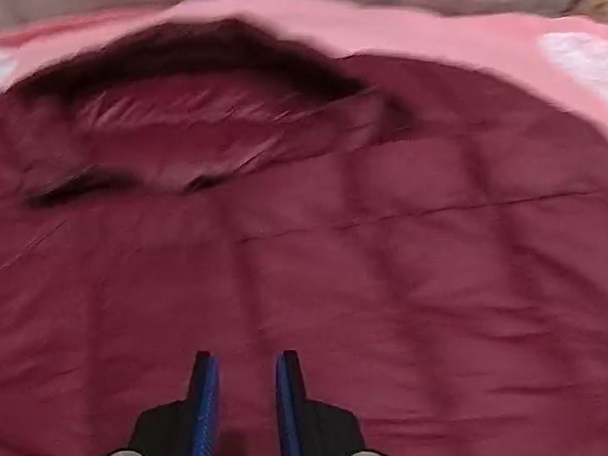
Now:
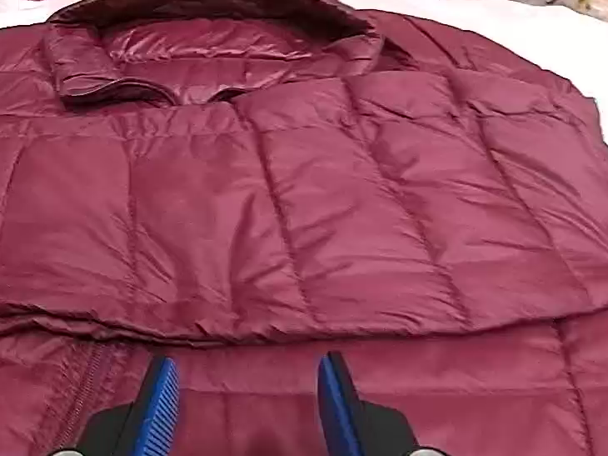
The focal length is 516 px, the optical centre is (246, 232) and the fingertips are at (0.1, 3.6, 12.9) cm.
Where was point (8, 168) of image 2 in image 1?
out of view
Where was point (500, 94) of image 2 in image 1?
[524, 171]
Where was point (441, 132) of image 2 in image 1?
[454, 233]
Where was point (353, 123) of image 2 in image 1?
[347, 226]
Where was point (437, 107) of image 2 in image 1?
[449, 196]
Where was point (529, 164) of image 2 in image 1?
[554, 268]
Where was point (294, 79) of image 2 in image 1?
[281, 157]
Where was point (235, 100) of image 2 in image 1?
[212, 193]
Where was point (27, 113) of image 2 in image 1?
out of view
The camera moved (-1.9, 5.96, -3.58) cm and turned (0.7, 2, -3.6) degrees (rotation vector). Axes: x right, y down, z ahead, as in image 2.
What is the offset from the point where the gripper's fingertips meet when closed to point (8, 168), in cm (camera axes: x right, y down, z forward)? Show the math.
Match in image 1: out of view, so can't triangulate
Depth ≈ 25.6 cm
Right of the camera ≈ -12.9 cm
Down from the camera ≈ -3.5 cm
From the fingertips = (right, down, depth) − fingertips = (-12.9, -3.5, 25.6) − (0.1, 3.6, 12.9) = (-13.0, -7.1, 12.7) cm
Between the fingers? no
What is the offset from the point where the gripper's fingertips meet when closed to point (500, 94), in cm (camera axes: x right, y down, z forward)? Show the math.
Match in image 1: (524, 171)
Lens distortion: too large to triangulate
Depth ≈ 27.1 cm
Right of the camera ≈ 15.1 cm
Down from the camera ≈ -8.2 cm
From the fingertips = (right, down, depth) − fingertips = (15.1, -8.2, 27.1) − (0.1, 3.6, 12.9) = (15.0, -11.8, 14.2) cm
Between the fingers? no
